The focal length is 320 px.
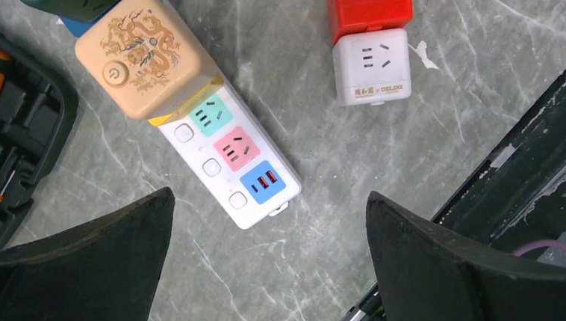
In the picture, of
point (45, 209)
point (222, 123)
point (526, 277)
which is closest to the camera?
point (526, 277)

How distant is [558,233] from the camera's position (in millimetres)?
355

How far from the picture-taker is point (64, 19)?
0.221 m

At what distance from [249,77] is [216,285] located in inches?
9.59

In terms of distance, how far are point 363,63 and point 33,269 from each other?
252mm

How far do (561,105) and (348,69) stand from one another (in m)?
0.240

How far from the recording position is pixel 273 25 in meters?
0.313

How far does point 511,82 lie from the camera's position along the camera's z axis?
322 millimetres

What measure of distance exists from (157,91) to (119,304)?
121 millimetres

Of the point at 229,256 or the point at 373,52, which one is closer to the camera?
the point at 373,52

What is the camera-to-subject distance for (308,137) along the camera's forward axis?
33.9 cm

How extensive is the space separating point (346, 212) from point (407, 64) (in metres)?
0.170

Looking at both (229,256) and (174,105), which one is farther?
(229,256)

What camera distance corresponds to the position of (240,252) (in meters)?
0.373

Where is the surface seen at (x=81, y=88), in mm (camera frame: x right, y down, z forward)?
(-209, -74, 330)

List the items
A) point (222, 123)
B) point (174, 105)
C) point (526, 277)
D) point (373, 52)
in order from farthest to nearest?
point (222, 123) → point (373, 52) → point (174, 105) → point (526, 277)

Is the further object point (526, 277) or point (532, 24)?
point (532, 24)

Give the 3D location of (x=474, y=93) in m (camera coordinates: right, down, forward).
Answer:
(0.195, -0.069, 0.326)

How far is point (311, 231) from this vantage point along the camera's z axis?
1.198 ft

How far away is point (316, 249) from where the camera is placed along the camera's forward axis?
37.1 centimetres

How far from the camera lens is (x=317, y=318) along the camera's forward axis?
393mm

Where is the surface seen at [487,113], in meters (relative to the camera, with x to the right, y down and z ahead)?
(0.212, -0.049, 0.330)

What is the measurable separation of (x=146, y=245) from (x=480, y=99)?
1.118 feet
